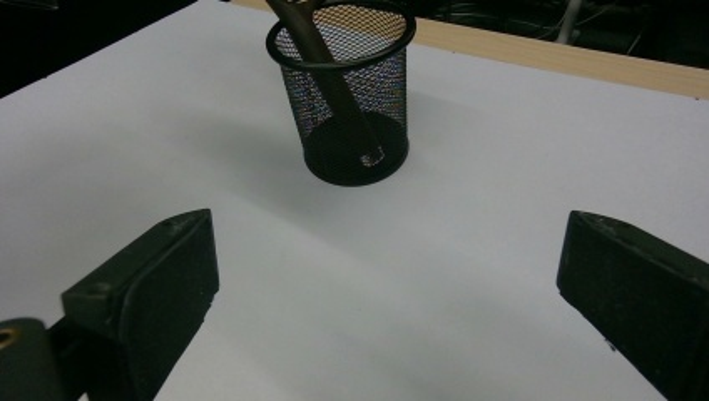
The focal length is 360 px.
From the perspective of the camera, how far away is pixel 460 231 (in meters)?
0.230

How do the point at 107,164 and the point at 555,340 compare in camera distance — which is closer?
the point at 555,340

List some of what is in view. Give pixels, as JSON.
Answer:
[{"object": "light black mesh cup", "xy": [346, 101]}]

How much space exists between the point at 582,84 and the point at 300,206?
0.861 feet

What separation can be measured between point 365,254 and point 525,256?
95mm

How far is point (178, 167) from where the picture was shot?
29.9 centimetres

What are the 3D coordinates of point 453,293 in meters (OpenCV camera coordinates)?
(0.056, 0.052, 0.204)

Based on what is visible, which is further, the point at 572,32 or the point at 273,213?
the point at 572,32

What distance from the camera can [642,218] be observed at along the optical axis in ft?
0.723

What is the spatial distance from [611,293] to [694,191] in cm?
22.6

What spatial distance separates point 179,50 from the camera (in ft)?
1.426

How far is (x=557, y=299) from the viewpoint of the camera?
194mm

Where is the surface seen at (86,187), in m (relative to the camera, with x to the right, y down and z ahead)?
(-0.219, -0.010, 0.295)

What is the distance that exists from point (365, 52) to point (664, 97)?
9.58 inches

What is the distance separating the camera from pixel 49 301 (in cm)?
22.9

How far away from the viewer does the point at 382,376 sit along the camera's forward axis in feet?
0.590

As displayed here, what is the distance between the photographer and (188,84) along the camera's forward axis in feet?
1.258

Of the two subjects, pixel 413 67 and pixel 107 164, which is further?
pixel 413 67
